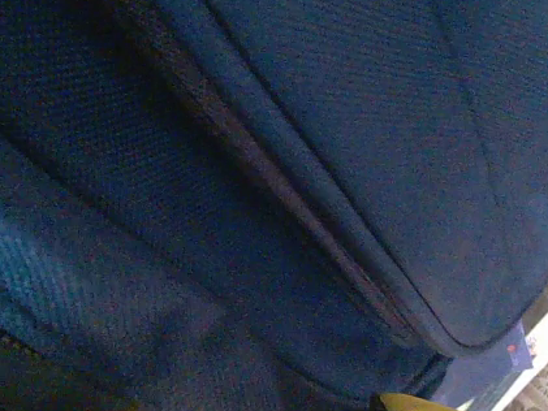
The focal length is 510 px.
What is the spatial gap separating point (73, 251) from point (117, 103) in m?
0.02

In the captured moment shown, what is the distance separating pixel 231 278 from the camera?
7.7 centimetres

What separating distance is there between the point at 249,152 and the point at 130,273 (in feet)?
0.07

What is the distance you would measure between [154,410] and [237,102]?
0.138 ft

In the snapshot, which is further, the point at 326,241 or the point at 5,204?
the point at 326,241

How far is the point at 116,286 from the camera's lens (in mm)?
60

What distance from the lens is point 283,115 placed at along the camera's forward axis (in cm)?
6.7

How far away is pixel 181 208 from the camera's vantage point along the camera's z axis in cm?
6.9

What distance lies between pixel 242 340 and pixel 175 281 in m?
0.02

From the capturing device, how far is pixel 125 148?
0.06 meters

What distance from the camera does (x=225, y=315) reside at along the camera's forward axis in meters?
0.07

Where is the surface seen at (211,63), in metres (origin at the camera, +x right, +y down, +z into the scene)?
(-0.007, -0.017, 0.061)

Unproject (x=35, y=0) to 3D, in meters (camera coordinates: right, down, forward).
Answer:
(-0.025, -0.022, 0.054)

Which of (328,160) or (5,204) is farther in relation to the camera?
(328,160)

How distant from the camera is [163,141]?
6.5 centimetres

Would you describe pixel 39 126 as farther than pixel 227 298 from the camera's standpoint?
No

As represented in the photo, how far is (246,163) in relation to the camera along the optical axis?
0.234 ft

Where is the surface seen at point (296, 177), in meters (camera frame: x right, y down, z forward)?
(0.003, -0.004, 0.074)

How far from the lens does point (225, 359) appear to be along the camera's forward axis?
0.07 meters
